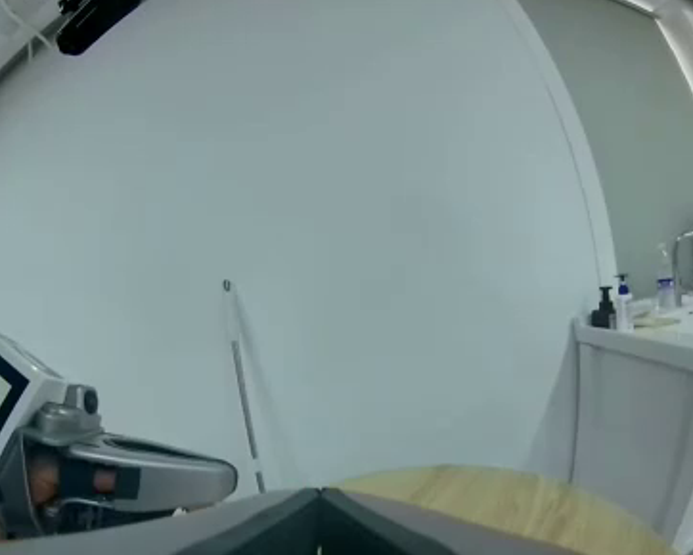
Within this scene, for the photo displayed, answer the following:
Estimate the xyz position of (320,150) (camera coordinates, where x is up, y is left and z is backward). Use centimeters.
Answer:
(36.1, 6.9, -81.4)

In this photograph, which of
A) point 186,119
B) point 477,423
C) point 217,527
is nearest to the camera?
point 217,527

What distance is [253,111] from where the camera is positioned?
2.718 ft

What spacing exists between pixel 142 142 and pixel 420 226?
0.92 meters

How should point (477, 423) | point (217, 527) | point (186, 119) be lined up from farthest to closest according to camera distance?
point (186, 119)
point (477, 423)
point (217, 527)

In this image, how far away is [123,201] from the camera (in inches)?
32.17

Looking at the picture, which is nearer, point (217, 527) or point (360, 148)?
point (217, 527)

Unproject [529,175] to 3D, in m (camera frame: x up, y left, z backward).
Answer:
(0.325, -0.539, -0.802)

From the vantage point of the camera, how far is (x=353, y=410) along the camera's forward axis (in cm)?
75.5

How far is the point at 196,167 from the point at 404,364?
0.84 metres

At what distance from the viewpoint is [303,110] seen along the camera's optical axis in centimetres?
82.5

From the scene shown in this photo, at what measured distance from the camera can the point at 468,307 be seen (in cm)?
77.5

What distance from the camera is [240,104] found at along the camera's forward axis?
832 mm

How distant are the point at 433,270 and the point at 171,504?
76.4 cm

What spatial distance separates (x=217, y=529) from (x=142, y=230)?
0.99 m

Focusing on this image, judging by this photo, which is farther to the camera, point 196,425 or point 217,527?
point 196,425

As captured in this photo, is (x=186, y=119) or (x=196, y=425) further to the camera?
(x=186, y=119)

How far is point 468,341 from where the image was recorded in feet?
2.52

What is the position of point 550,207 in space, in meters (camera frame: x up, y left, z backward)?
(0.234, -0.607, -0.795)

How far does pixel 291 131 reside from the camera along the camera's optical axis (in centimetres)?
82.1

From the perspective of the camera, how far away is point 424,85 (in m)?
0.83

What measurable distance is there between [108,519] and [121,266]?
938 millimetres

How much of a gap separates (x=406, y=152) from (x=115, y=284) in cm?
97.9
